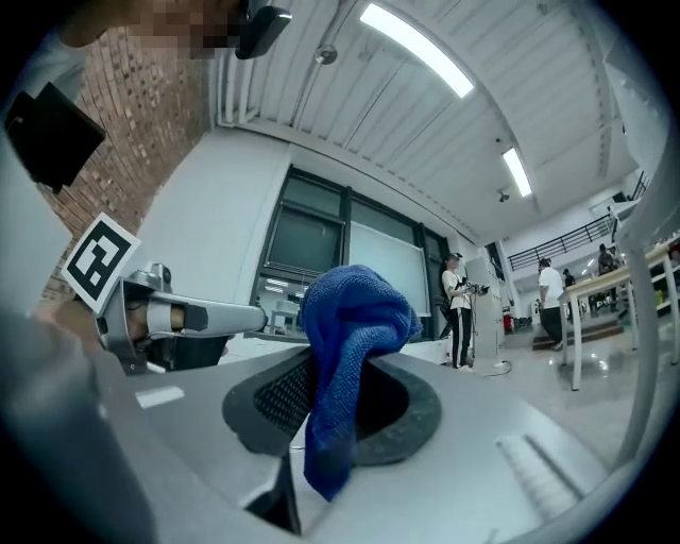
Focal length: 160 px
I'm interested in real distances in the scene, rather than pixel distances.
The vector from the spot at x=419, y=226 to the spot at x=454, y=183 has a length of 3.3 ft.
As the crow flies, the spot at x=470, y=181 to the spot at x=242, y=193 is 10.6 ft.
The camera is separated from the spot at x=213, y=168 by 4.0 ft.
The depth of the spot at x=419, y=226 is 9.3 ft.
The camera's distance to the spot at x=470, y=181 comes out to 6.6 ft.
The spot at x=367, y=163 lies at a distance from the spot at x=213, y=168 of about 6.4 ft.
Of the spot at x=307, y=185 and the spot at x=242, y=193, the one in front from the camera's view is the spot at x=242, y=193.
